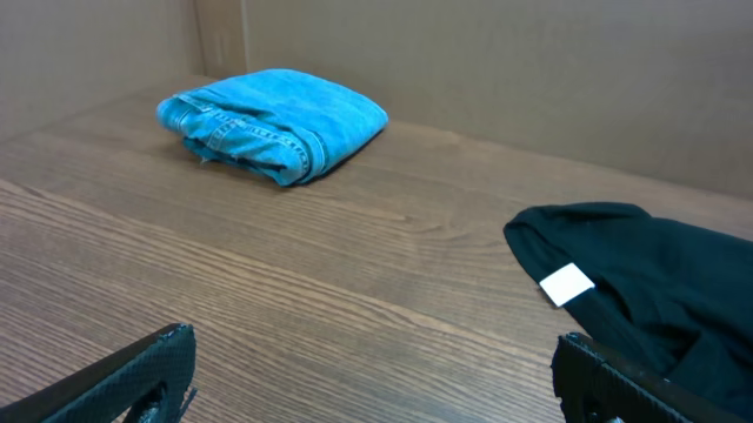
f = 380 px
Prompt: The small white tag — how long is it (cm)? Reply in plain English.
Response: It's 3.7 cm long.

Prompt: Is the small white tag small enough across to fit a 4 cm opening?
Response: yes

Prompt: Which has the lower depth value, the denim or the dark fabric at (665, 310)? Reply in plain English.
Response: The dark fabric, it seems.

